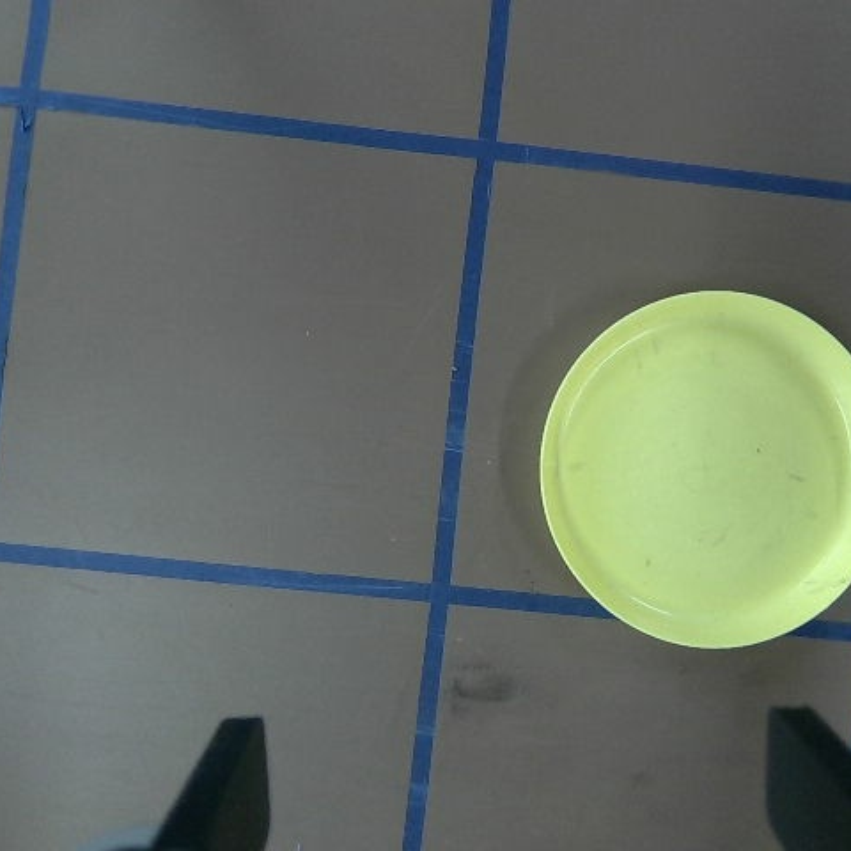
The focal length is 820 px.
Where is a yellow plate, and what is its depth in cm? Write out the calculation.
Position in the image: (715, 452)
Edge pixels: (715, 291), (715, 646)
Span in pixels = 646 - 291 = 355 px
True span ≈ 18.4 cm
Depth = focal length × true span / span in pixels = 820 × 18.4 / 355 = 42.5 cm
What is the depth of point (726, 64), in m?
0.44
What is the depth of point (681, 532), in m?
0.43
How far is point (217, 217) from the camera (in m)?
0.43
